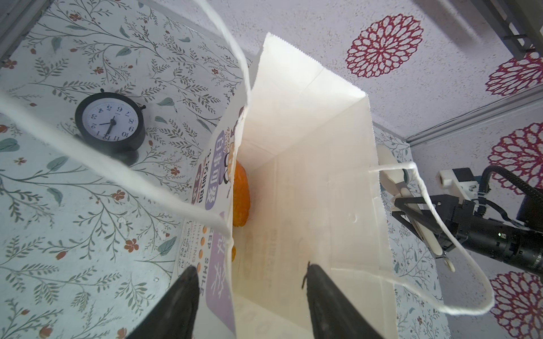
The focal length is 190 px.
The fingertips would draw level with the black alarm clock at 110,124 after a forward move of 23.4 centimeters.
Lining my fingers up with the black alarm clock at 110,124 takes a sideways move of 22.2 centimeters to the left.
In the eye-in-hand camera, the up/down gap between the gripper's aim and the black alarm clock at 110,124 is 1.2 centimeters up.
